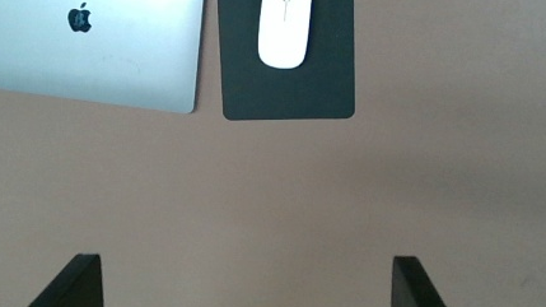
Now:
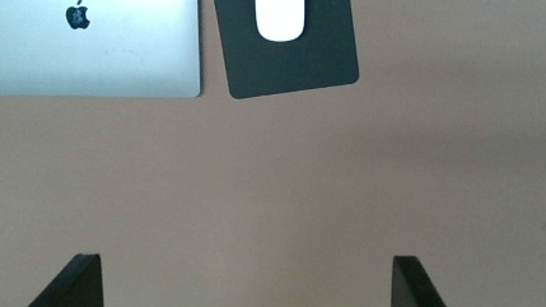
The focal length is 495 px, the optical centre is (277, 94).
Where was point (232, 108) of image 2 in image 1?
[223, 129]
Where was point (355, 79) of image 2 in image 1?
[351, 114]
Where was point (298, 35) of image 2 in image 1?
[298, 64]
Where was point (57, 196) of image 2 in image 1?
[37, 197]
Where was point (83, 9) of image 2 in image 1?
[86, 13]
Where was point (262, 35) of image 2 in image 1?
[262, 60]
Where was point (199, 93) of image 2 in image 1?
[192, 110]
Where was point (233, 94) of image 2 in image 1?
[226, 115]
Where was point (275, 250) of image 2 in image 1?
[250, 276]
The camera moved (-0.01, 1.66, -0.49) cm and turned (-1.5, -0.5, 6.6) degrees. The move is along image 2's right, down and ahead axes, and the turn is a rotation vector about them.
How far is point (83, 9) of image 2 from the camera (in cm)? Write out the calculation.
Match in image 1: (86, 13)
Lens distortion: small
Without the rotation = (86, 13) rotated by (1.5, 0.5, -6.6) degrees = (81, 22)
Disparity in y = 22 − 9 = 13 px
Pixels from centre = 22 − 94 = -72 px
Depth = (focal length × move down − pixels from centre × move ahead) / disparity = (495 × 1.66 − (-72) × (-0.49)) / 13 = (821.7 − 35.28) / 13 = 786.42 / 13 = 60.5 cm
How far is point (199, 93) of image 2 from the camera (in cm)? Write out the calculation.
Match in image 1: (192, 110)
Lens distortion: small
Without the rotation = (192, 110) rotated by (1.5, 0.5, -6.6) degrees = (198, 106)
Disparity in y = 106 − 93 = 13 px
Pixels from centre = 106 − 94 = 12 px
Depth = (focal length × move down − pixels from centre × move ahead) / disparity = (495 × 1.66 − 12 × (-0.49)) / 13 = (821.7 − (-5.88)) / 13 = 827.58 / 13 = 63.7 cm
